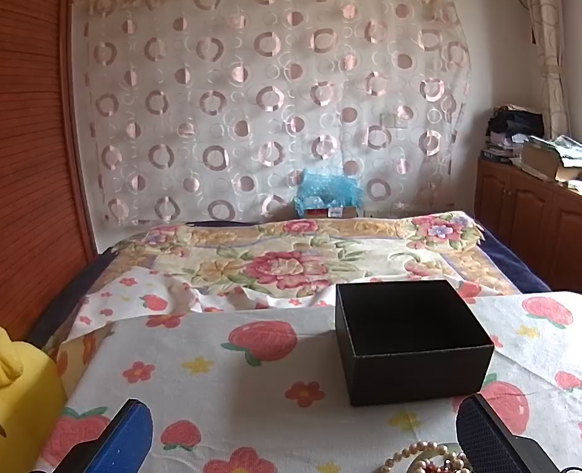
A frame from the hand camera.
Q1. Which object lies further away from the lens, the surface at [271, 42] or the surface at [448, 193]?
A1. the surface at [448, 193]

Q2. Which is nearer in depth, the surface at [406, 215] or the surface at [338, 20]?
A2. the surface at [338, 20]

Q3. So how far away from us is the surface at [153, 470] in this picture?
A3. 24 cm

